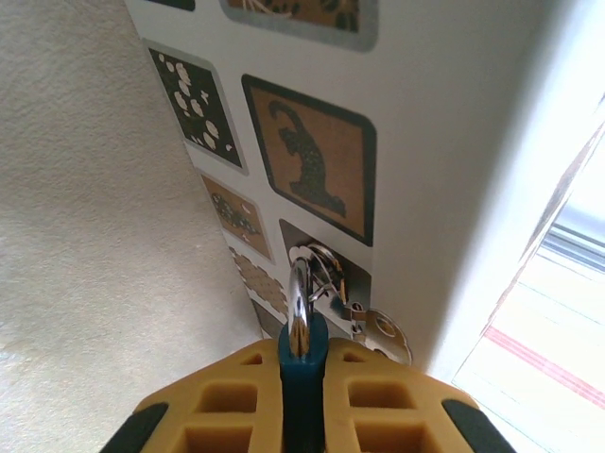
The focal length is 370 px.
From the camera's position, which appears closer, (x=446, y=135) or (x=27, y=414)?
(x=446, y=135)

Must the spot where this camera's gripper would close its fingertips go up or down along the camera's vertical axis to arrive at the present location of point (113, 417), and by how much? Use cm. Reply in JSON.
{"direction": "down", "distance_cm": 3.9}

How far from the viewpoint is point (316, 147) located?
0.063 m

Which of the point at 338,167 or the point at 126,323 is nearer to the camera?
the point at 338,167

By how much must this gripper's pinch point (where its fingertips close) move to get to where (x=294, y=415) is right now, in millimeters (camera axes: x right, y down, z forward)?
(-2, 5, -19)

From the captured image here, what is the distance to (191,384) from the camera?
0.071 meters

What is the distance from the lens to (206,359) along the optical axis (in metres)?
0.166

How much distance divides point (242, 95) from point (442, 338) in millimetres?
62

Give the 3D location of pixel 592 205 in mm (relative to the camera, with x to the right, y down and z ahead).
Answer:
(574, -37, 712)

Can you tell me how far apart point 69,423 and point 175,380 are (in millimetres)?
41

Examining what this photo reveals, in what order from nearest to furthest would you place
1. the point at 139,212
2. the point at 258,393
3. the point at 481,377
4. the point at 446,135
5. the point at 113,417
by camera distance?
the point at 446,135 < the point at 258,393 < the point at 139,212 < the point at 113,417 < the point at 481,377

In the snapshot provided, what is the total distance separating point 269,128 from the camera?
6.9 centimetres

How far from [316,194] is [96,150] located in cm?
5.6

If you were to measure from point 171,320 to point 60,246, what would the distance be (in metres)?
0.055

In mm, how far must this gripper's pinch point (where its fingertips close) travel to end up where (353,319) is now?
16

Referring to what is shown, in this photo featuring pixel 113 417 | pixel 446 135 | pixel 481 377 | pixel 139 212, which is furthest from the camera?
pixel 481 377

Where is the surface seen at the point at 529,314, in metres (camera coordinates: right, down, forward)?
(0.435, 0.170, 0.686)

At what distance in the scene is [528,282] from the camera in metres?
0.714

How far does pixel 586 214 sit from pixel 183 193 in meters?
0.878

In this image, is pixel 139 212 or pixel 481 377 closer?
pixel 139 212

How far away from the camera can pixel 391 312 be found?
0.258ft

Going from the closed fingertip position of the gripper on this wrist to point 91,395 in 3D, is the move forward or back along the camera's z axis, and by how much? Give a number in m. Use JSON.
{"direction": "forward", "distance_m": 0.030}

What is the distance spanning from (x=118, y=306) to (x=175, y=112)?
0.063 meters

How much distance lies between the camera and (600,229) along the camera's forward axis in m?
0.719

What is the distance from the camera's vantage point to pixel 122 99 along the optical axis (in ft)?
0.288

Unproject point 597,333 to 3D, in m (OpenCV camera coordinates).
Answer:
(0.526, 0.193, 0.641)

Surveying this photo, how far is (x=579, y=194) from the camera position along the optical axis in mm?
714
